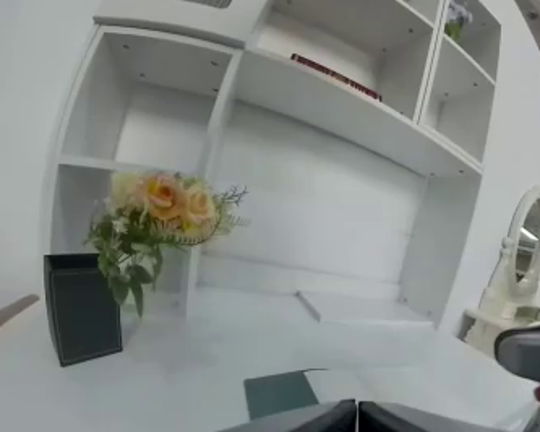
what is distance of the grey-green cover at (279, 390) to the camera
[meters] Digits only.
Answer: 0.266
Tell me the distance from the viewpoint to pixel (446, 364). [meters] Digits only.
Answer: 0.347
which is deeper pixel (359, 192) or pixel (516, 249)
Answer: pixel (516, 249)
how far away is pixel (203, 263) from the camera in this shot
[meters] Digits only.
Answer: 0.679
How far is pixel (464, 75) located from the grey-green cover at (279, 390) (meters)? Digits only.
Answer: 0.974
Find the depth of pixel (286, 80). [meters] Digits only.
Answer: 0.524
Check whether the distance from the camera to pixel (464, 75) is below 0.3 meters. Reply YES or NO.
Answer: NO
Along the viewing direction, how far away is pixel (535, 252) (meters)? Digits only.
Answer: 1.005
